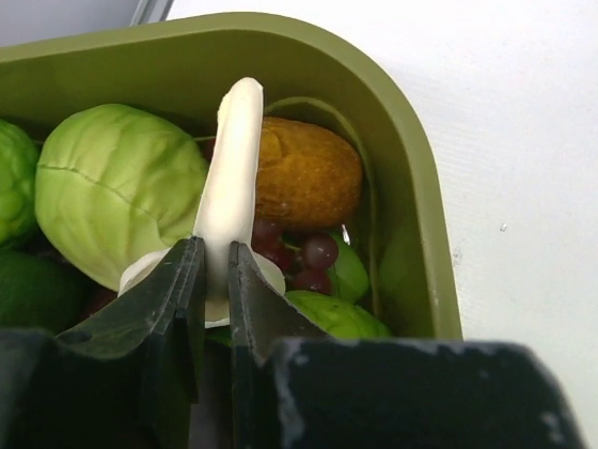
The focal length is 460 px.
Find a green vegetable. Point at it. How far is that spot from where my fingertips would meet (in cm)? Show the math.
Where the fingertips would meet: pixel (216, 249), depth ≈ 14.9 cm
Green vegetable: pixel (123, 165), depth ≈ 19.5 cm
Forward = object depth − fingertip depth = 19.5 − 14.9 = 4.6 cm
Right of the fingertips ≈ -4.1 cm
Down from the fingertips ≈ -3.0 cm
Straight-line distance = √(forward² + right² + down²) = √(4.6² + (-4.1)² + (-3.0)²) = 6.9 cm
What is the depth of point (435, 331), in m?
0.14
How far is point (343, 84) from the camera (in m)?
0.18
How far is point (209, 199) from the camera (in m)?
0.15
